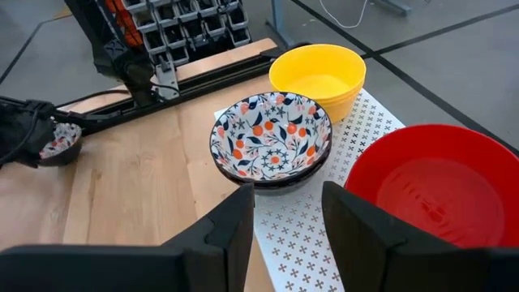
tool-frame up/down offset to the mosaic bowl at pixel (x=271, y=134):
down: 0.04 m
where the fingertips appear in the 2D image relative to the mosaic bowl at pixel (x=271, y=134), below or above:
below
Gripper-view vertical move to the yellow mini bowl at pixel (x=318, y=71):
up
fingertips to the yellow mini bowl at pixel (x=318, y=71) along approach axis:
0.29 m
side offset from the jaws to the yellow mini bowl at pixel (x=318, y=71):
right: 0.07 m
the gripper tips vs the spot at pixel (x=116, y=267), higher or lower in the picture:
higher
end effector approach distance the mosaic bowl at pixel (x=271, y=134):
0.20 m
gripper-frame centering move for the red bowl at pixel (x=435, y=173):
right: 0.14 m, down: 0.04 m
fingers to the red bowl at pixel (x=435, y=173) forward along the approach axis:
0.11 m
